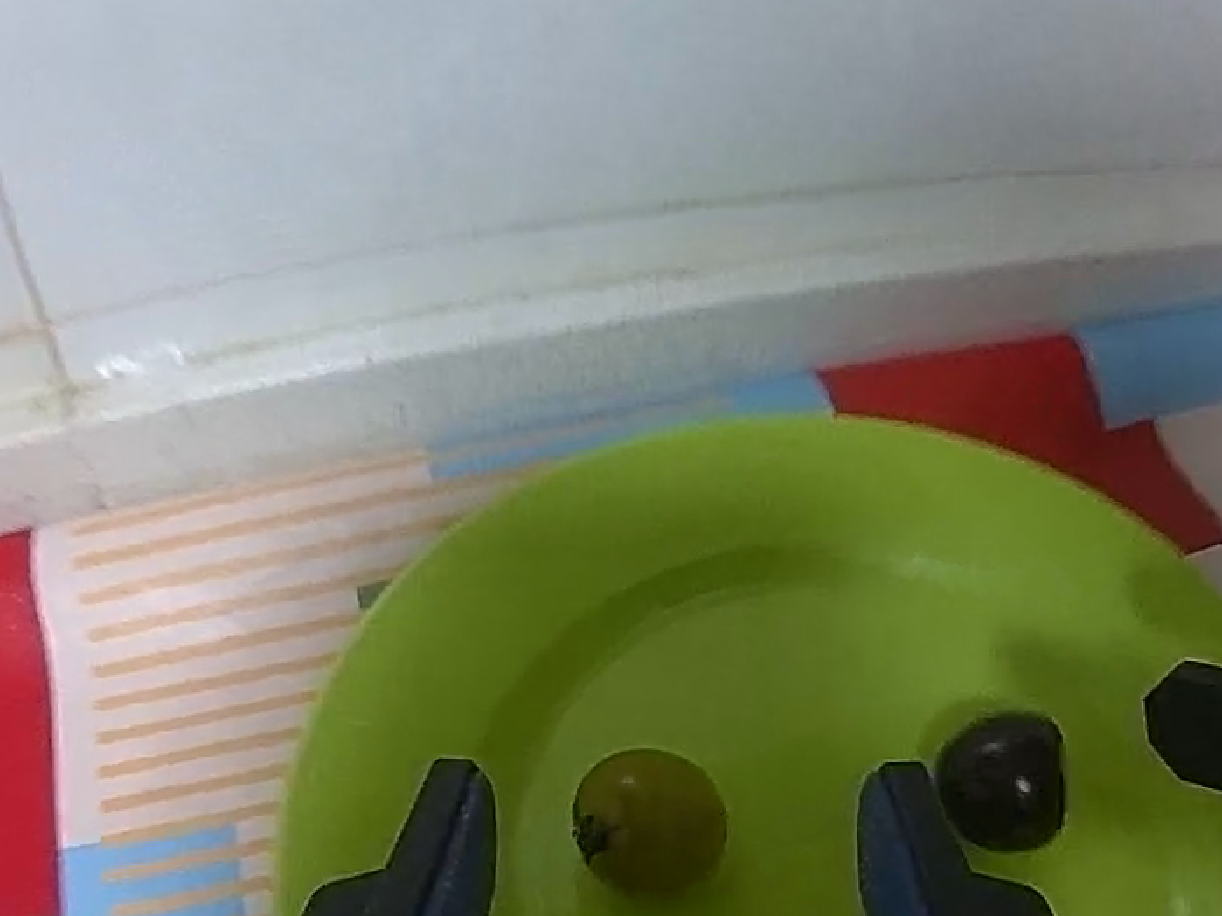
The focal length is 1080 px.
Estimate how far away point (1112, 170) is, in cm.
29.2
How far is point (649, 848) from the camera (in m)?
0.183
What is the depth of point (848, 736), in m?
0.221
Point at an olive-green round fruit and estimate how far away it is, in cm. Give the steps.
Position in the image: (645, 810)
Opposite edges: (574, 821), (726, 821)
Size in the image = 726 - 574 = 152 px
Physical size ~ 2.8 cm
Distance = focal length * physical size / size in the image = 1080 * 2.8 / 152 = 19.9 cm
